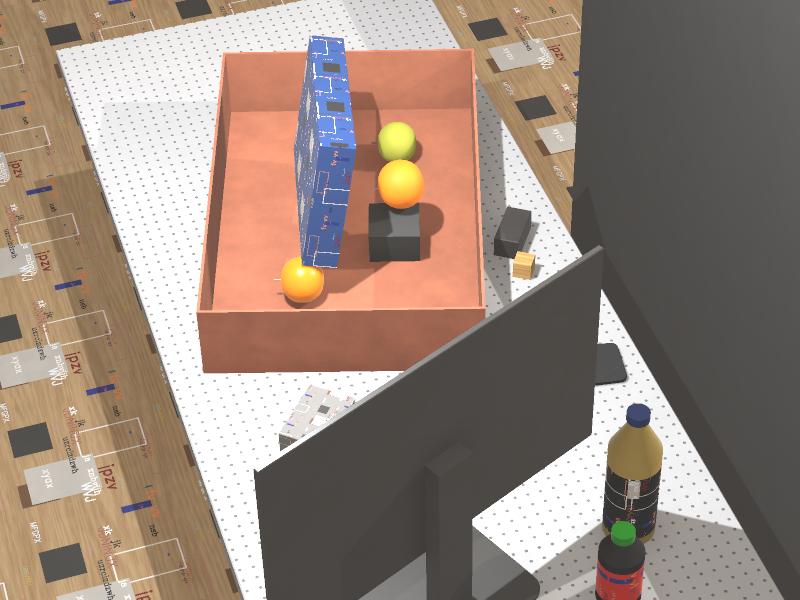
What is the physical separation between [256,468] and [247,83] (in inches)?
48.94

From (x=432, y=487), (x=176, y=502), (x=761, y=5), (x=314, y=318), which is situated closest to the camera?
(x=432, y=487)

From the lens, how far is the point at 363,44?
11.455ft

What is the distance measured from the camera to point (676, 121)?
3486mm

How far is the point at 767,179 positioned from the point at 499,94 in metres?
1.50

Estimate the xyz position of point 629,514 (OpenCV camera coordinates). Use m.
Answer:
(0.294, 0.275, 2.638)

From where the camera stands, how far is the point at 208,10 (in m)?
4.86

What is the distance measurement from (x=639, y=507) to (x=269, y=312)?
587mm

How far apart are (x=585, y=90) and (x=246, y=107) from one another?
2.694 ft

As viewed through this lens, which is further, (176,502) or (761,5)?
(176,502)

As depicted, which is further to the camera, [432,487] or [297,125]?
[297,125]

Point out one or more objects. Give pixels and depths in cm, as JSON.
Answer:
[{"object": "cube", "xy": [523, 265], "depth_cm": 304.2}, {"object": "block", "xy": [512, 232], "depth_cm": 308.2}]

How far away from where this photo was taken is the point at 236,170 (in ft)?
10.66

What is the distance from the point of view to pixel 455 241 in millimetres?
3118

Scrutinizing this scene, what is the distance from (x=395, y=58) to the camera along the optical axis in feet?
10.78

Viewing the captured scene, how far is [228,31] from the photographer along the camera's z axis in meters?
3.53

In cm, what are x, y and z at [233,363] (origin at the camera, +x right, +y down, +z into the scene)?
(-23.6, 9.0, 291.4)

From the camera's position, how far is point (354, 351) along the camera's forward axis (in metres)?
2.90
